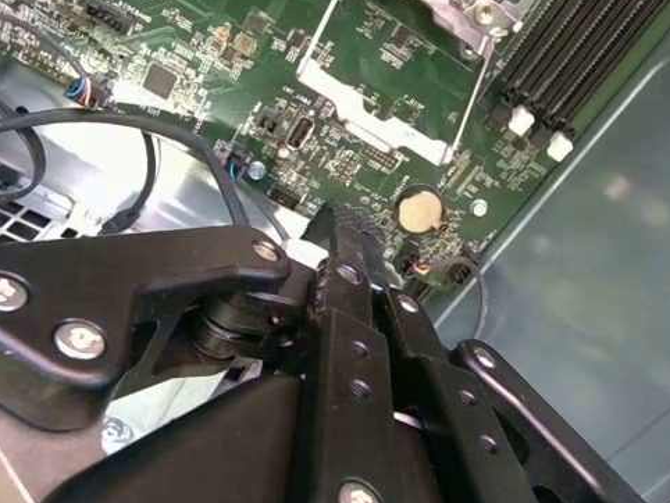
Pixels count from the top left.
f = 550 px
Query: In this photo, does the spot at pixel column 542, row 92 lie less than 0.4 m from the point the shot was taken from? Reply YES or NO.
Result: YES
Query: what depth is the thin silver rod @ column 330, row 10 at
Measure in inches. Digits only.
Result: 8.3
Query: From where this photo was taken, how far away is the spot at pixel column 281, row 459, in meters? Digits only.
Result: 0.070
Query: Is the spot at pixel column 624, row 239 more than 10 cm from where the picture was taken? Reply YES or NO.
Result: YES
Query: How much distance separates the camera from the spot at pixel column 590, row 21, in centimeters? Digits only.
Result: 21.8
